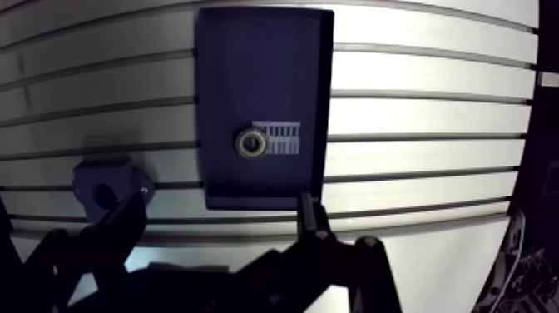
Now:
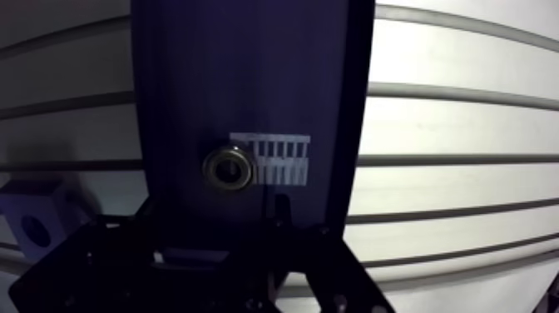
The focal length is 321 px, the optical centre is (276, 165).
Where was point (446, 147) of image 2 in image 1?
[389, 129]
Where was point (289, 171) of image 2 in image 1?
[288, 144]
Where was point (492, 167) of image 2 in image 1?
[427, 142]
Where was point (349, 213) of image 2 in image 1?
[325, 174]
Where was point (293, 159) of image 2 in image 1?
[290, 137]
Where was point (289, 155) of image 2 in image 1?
[288, 134]
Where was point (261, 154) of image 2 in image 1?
[271, 134]
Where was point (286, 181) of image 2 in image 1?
[286, 151]
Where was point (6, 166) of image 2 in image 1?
[80, 150]
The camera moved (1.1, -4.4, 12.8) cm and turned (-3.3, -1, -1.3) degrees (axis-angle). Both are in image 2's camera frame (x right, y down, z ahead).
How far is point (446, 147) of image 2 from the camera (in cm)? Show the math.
In image 1: (389, 129)
Lens distortion: too large to triangulate
Depth by eye ≈ 20.7 cm
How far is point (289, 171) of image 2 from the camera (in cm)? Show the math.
In image 1: (288, 144)
Lens distortion: small
Without the rotation = (288, 144) rotated by (3.3, 1, 1.3) degrees = (294, 126)
Shift in y = 126 − 171 = -45 px
Pixels from centre = 126 − 165 = -39 px
Depth = (focal length × move down − pixels from centre × move ahead) / shift = (321 × (-4.4) − (-39) × 12.8) / (-45) = (-1412.4 − (-499.2)) / (-45) = -913.2 / (-45) = 20.3 cm
